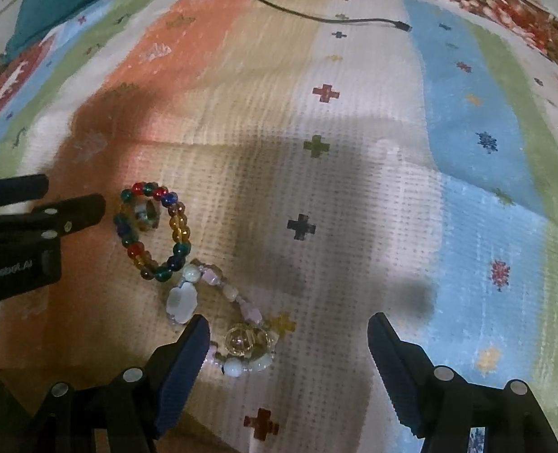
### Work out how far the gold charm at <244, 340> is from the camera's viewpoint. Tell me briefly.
Roughly 14 centimetres from the viewpoint.

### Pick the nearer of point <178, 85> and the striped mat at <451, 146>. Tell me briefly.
the striped mat at <451, 146>

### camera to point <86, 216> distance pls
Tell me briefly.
Roughly 12 centimetres.

